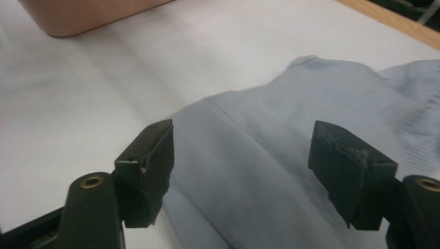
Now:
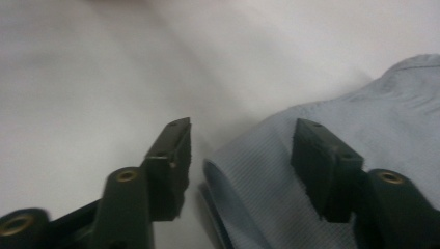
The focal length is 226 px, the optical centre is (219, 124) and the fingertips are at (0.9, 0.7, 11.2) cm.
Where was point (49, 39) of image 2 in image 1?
[47, 70]
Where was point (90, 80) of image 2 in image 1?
[77, 95]
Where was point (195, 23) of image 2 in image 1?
[155, 49]
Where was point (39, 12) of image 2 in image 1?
[41, 52]
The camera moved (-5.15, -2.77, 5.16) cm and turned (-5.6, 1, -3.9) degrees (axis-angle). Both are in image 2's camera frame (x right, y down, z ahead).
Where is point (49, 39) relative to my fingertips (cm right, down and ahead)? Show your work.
Match in image 1: (47, 70)
Lens distortion: small
Corrected for the turn = (47, 70) rotated by (5.6, -1, 3.9) degrees = (40, 33)
Disparity in x = 40 − 49 = -9 px, too small to triangulate
Estimated depth ≈ 16.0 cm
Right of the camera ≈ -12.2 cm
Down from the camera ≈ -6.0 cm
Offset = (right, down, depth) − fingertips = (-12.2, -6.0, 16.0) − (0.9, 0.7, 11.2) = (-13.1, -6.7, 4.8) cm
Would closing now pinch that exact spot? no
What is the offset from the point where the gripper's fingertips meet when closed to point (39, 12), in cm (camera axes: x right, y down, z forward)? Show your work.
Match in image 1: (41, 52)
Lens distortion: small
Corrected for the turn = (41, 52) rotated by (5.6, -1, 3.9) degrees = (34, 13)
Disparity in x = 34 − 39 = -5 px, too small to triangulate
Estimated depth ≈ 17.1 cm
Right of the camera = (x − centre x) × depth / focal length = (39 − 219) × 17.1 / 226 = -13.6 cm
Down from the camera = (y − centre y) × depth / focal length = (12 − 124) × 17.1 / 226 = -8.5 cm
Offset = (right, down, depth) − fingertips = (-13.6, -8.5, 17.1) − (0.9, 0.7, 11.2) = (-14.5, -9.2, 5.9) cm
Would closing now pinch that exact spot? no
